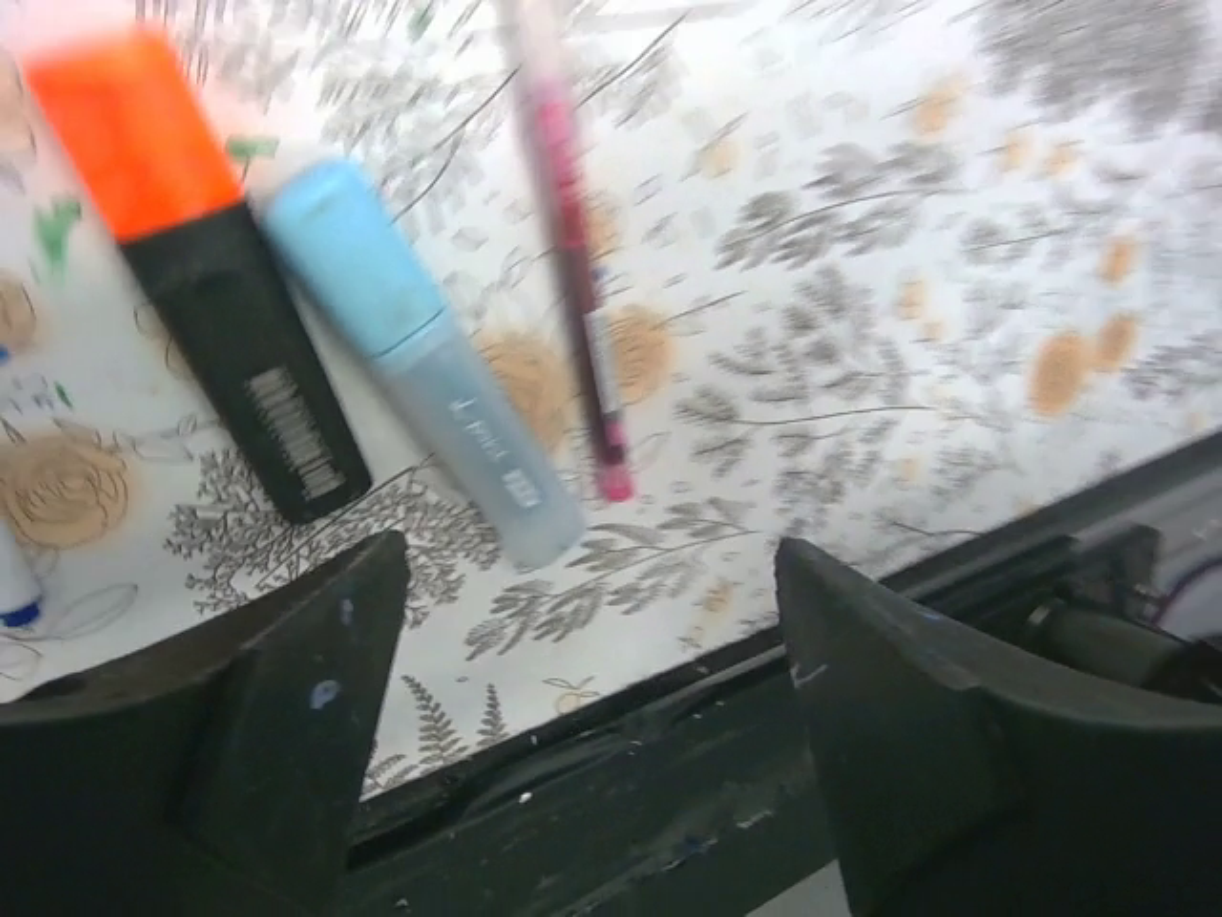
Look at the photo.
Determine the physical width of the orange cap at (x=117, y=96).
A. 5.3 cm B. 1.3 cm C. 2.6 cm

C

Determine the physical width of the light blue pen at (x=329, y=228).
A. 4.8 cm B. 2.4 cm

B

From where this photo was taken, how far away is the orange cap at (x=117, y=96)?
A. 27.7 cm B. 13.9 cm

B

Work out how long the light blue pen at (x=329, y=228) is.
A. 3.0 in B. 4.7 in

B

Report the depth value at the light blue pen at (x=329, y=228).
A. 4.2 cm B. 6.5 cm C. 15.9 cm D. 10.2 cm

C

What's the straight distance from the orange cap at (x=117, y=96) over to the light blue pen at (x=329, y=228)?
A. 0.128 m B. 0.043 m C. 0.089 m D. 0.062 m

B

